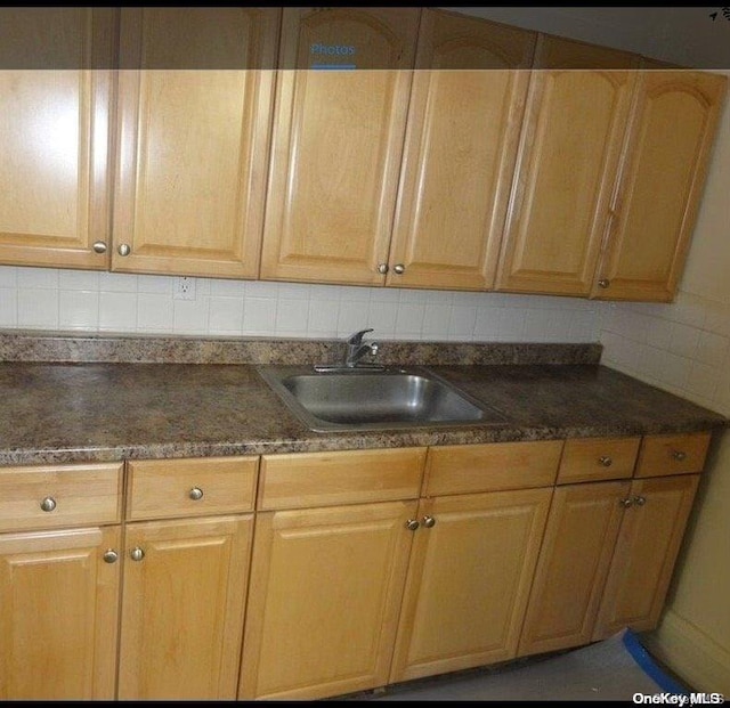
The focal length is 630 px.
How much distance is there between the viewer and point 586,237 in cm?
202

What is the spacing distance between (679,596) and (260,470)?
1.66 m

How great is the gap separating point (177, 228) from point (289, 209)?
295 millimetres

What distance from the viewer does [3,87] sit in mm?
1400

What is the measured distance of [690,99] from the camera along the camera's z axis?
2004 millimetres

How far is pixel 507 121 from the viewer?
1812 mm

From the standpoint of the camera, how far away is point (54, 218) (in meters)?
1.51

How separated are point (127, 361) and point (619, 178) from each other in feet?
5.36

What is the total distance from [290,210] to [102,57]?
0.56 meters

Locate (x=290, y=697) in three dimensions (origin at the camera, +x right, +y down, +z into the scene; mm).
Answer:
(-202, 930, 1699)

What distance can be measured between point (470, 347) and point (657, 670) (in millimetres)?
1233

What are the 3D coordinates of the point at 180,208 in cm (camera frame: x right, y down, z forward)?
(-47, -37, 159)

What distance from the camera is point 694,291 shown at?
7.14ft

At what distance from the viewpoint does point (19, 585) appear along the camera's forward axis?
4.46ft

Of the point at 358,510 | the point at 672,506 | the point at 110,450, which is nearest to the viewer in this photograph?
the point at 110,450

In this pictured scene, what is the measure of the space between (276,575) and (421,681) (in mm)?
731

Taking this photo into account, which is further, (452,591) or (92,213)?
(452,591)

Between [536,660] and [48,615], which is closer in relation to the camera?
[48,615]

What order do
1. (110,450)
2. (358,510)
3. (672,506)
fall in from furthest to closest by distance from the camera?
(672,506) → (358,510) → (110,450)

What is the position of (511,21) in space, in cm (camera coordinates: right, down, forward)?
(47, -107, 201)

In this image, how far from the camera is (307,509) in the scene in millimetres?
1565

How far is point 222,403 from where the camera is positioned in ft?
5.43

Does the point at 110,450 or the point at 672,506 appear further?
the point at 672,506
